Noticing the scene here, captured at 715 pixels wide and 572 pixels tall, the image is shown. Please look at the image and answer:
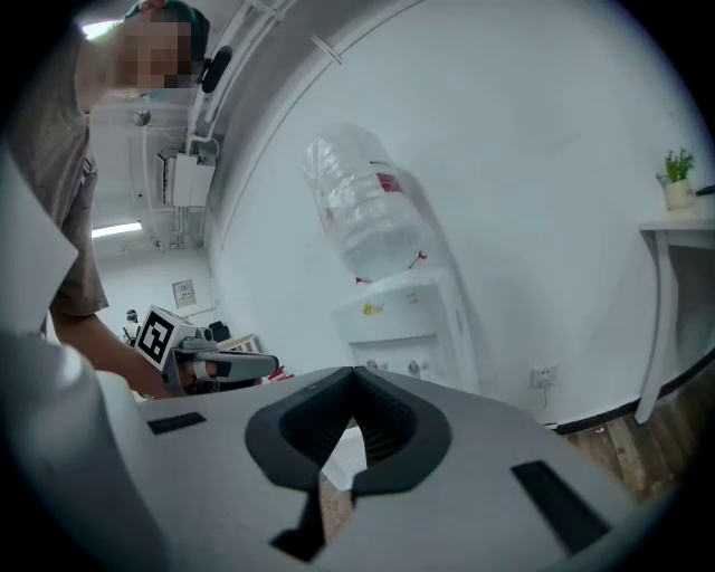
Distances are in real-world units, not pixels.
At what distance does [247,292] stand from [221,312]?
2465mm

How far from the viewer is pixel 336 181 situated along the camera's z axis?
1.342 feet

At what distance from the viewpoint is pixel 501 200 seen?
15.04 inches

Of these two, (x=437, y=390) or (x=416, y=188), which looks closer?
(x=437, y=390)

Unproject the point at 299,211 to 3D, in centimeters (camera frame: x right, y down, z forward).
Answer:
(-33.2, -41.9, 90.7)

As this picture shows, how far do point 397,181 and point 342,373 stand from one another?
471 mm

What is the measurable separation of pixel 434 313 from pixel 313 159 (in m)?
0.52

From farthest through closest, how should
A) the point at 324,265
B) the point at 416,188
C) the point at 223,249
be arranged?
the point at 223,249 → the point at 324,265 → the point at 416,188

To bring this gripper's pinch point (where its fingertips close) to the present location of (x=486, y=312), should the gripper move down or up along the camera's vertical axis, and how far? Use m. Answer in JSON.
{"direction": "down", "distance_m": 0.040}

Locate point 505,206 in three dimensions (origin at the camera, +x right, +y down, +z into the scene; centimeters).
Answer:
(43.9, -23.1, 37.8)

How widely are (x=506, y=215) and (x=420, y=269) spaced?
32.5cm

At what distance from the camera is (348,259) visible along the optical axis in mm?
470

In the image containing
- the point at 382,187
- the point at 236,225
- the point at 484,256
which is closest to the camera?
the point at 382,187

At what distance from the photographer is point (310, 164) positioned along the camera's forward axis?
1.435 ft

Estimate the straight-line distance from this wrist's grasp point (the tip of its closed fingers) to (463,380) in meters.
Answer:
0.35

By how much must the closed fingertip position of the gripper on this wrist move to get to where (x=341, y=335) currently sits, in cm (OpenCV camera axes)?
(-3.8, 9.2, 35.2)

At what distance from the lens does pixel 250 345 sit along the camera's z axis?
1722 millimetres

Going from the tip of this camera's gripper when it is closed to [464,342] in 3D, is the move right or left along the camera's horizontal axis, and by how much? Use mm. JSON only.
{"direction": "right", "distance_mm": 285}

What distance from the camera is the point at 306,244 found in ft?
3.01

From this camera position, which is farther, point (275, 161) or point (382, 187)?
point (275, 161)

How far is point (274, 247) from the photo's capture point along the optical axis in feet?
3.77

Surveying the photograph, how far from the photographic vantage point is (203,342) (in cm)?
18.5

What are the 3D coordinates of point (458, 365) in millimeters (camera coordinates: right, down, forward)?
(208, 168, 296)

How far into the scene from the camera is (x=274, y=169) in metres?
1.01

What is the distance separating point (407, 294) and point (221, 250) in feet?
9.78

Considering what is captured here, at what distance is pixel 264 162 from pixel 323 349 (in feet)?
4.88
